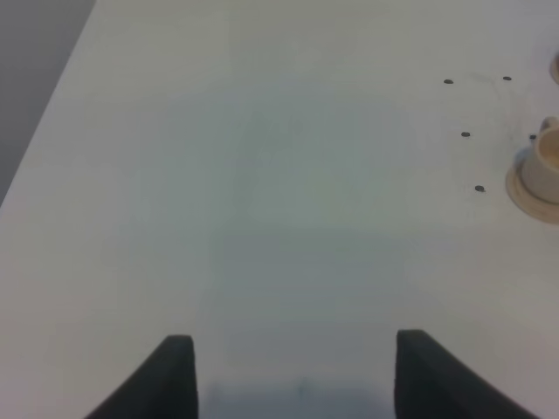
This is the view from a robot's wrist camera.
Input: what is distance of point (467, 298) to the camera
Tell me briefly.
Output: Maybe 34.9 centimeters.
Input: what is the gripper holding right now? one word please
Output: nothing
Input: Work out whether point (55, 285) or point (223, 30) is the more distant one. Answer in a sentence.
Output: Point (223, 30) is more distant.
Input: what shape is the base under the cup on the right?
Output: it's round, like a flat disc.
Input: So how far is the white table seen at (262, 175) from point (55, 285)? Tell me briefly.
Output: Around 17.1 centimeters, point to point.
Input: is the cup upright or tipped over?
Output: standing upright
Input: What's the depth of the white table seen at (262, 175) in this frame? Tell me briefly.
Output: Roughly 42.3 centimeters.
